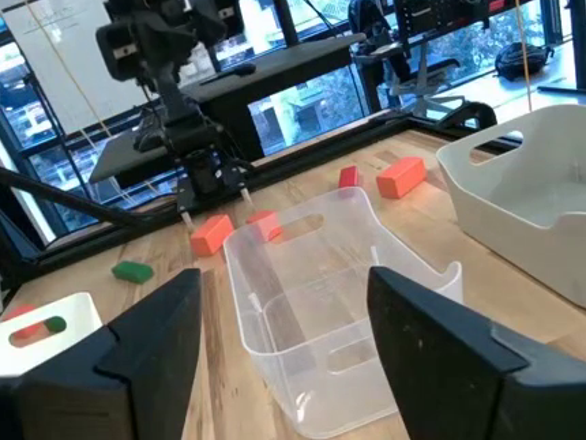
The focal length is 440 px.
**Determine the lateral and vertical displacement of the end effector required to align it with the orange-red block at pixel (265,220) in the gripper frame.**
It's 0.2 inches to the right and 4.2 inches down.

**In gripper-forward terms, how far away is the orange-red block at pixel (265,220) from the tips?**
12.0 inches along the approach axis.

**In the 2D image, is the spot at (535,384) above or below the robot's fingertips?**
In the 2D image, the spot at (535,384) is below the robot's fingertips.

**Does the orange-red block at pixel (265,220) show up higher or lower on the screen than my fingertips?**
In the frame, the orange-red block at pixel (265,220) appears higher than the fingertips.

